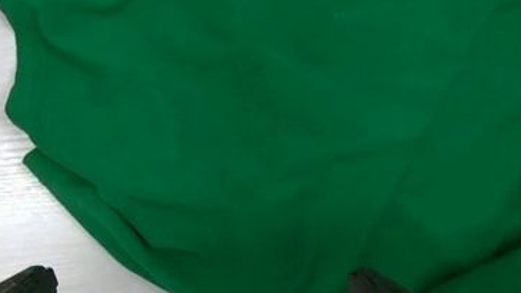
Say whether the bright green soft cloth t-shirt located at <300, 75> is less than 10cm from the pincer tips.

No.

